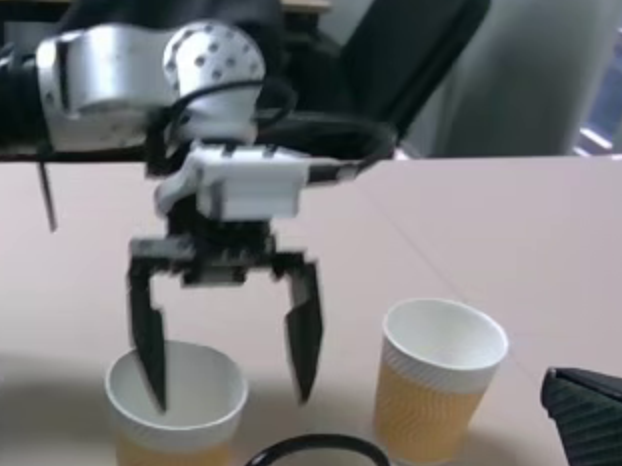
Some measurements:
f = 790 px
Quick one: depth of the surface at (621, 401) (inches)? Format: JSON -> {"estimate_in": 3.7}
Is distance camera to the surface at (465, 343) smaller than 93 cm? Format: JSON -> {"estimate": true}
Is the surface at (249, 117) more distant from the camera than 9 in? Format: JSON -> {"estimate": true}
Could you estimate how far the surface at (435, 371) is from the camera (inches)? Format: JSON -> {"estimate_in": 17.3}
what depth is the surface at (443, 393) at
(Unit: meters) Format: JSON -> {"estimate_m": 0.449}
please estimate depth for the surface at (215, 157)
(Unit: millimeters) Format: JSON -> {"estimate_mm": 352}
